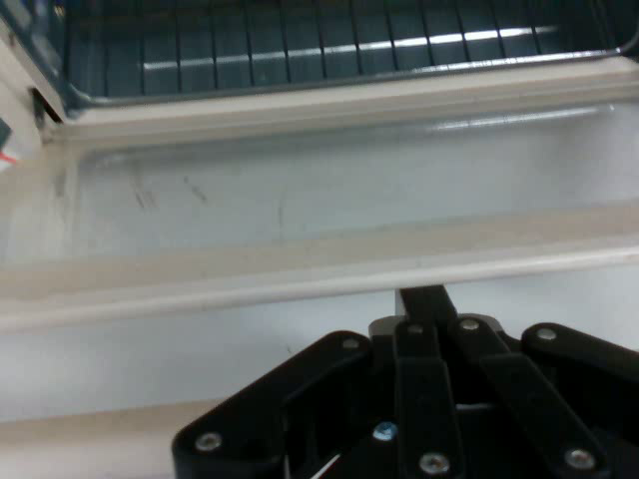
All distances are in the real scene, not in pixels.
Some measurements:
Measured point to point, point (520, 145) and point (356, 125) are 11.1 centimeters apart.
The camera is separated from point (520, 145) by 40.8 centimeters.
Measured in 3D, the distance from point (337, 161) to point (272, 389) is 29.6 centimeters.
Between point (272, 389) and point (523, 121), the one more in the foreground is point (272, 389).
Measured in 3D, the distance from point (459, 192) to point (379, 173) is 5.4 centimeters.
